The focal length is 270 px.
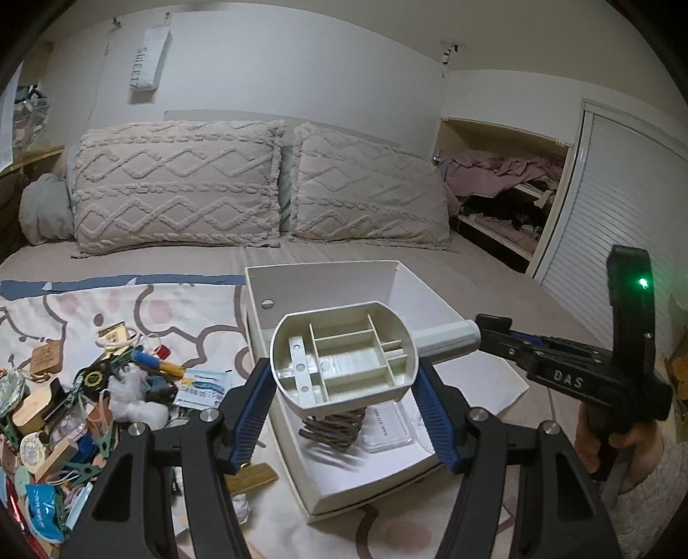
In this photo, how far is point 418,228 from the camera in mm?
937

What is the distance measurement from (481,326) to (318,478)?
226 millimetres

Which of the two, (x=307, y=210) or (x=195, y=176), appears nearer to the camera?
(x=195, y=176)

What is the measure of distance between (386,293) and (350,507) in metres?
0.37

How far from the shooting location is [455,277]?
0.78 meters

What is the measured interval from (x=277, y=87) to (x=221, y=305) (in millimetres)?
1020

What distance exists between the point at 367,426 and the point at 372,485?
152 mm

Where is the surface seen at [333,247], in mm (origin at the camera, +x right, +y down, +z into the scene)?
(-23, -150, 808)

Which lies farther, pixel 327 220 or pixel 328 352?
pixel 327 220

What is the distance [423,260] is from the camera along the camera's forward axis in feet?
2.80

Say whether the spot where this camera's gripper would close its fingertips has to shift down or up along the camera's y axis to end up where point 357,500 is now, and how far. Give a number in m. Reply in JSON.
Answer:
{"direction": "down", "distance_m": 0.138}

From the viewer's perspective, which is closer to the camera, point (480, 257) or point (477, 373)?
point (477, 373)

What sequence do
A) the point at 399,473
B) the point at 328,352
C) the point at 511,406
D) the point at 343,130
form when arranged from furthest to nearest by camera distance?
1. the point at 343,130
2. the point at 511,406
3. the point at 399,473
4. the point at 328,352

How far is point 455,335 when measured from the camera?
12.6 centimetres

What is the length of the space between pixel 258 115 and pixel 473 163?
1.03 meters

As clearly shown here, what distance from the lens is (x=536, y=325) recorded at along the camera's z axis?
2.012 feet

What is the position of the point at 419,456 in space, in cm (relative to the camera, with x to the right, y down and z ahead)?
(9.6, 19.7, 27.1)

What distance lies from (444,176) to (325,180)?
84.2cm

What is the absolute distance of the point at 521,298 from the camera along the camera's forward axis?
29.23 inches

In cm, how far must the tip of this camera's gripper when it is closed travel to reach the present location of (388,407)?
23.4

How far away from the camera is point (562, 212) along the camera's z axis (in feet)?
2.35

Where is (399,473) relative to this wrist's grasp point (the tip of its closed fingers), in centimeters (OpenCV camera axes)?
(4.3, 9.4, 2.7)

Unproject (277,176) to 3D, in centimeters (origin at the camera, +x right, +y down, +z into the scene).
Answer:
(-19.2, -35.7, 72.0)

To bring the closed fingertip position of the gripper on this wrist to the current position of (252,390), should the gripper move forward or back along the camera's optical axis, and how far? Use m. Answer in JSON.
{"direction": "back", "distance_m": 0.044}

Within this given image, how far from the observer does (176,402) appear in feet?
0.76

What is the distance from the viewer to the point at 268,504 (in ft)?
0.64

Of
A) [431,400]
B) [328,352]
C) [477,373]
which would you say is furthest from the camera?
[477,373]
